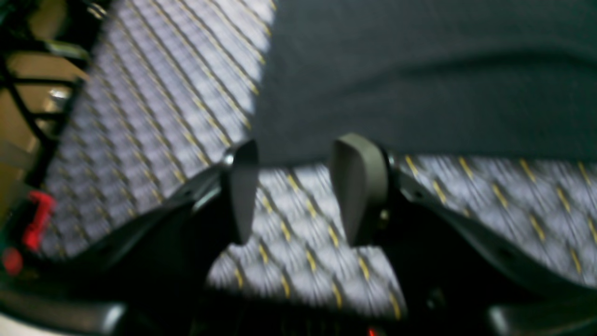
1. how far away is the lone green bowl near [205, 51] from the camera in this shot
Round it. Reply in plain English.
I don't see the lone green bowl anywhere in the frame.
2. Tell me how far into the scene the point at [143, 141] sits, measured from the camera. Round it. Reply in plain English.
Looking through the camera, the point at [143, 141] is about 29 cm away.
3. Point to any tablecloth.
[302, 251]
